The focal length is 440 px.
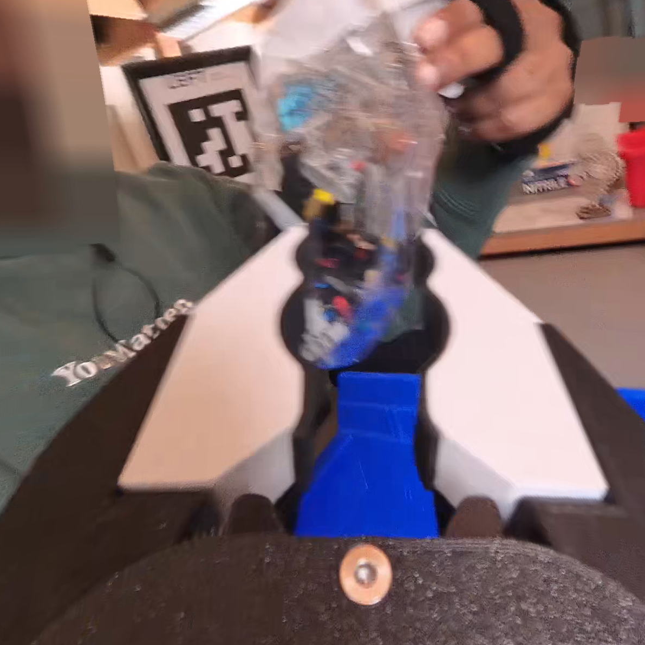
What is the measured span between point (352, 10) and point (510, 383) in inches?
4.78

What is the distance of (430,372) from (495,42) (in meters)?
0.193

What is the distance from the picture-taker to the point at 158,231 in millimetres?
411

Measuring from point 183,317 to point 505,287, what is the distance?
640mm

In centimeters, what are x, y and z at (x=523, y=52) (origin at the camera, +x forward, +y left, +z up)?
(19.5, -10.2, 13.6)

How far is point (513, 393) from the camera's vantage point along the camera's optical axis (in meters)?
0.075

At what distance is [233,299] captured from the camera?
102 mm

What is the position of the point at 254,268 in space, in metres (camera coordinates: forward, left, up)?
(0.111, 0.016, 0.014)

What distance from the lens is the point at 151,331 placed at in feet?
1.230

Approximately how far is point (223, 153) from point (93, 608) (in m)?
0.844

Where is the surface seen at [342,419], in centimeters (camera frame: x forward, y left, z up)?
(36.2, -1.9, -7.5)

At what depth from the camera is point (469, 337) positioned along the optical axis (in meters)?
0.087

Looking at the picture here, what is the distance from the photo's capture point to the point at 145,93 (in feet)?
2.296

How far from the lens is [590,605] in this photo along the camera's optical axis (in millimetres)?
48

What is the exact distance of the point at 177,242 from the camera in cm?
41.8

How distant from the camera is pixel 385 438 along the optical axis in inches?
13.44

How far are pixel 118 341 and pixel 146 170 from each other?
0.668 feet
